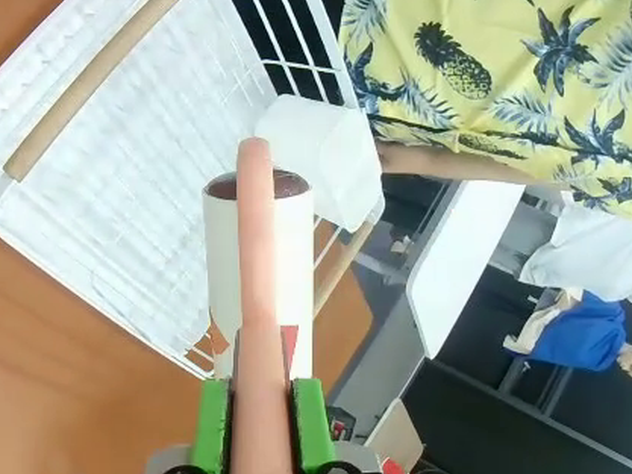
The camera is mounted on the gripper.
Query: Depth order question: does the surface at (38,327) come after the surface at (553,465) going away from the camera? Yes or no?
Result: no
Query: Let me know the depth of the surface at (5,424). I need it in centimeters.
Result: 47.2
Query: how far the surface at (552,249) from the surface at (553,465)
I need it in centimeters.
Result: 286.6
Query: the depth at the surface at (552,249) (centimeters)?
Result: 211.9
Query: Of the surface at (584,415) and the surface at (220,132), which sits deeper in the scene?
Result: surface at (584,415)
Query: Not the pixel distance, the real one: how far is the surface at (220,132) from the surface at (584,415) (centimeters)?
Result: 467.2
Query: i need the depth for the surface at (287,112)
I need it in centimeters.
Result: 63.7
